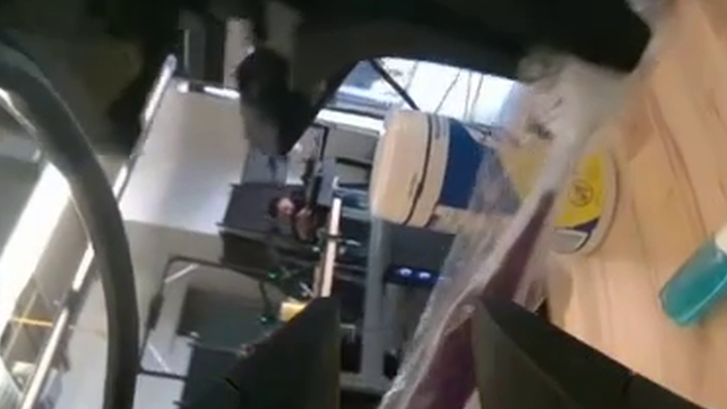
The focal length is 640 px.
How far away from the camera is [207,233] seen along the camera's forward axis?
4678mm

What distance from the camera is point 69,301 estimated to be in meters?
4.169

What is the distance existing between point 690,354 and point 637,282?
0.091m

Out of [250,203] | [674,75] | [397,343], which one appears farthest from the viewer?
[250,203]

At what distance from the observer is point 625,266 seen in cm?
54.1

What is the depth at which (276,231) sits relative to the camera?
444.4 centimetres

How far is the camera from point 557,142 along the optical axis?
13.9cm

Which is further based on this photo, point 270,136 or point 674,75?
point 674,75

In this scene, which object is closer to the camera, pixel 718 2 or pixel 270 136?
pixel 270 136

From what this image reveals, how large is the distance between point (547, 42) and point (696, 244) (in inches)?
14.90

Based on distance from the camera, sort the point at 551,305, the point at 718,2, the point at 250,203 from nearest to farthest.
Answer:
the point at 718,2, the point at 551,305, the point at 250,203

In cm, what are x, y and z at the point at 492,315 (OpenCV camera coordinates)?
(1.9, 1.7, 9.6)

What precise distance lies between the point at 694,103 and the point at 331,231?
358.4 centimetres

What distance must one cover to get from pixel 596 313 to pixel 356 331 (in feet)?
10.567

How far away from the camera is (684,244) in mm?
467

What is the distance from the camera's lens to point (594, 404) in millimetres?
68

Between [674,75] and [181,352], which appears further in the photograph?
[181,352]

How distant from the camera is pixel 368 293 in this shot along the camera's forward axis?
12.586ft

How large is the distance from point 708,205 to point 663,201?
0.059 metres

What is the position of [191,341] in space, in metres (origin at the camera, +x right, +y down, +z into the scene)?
(-1.152, 0.914, 4.243)

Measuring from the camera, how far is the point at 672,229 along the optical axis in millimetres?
484

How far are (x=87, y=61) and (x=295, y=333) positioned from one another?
0.080 m

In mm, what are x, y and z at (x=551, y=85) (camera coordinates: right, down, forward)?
(43, -27, 145)
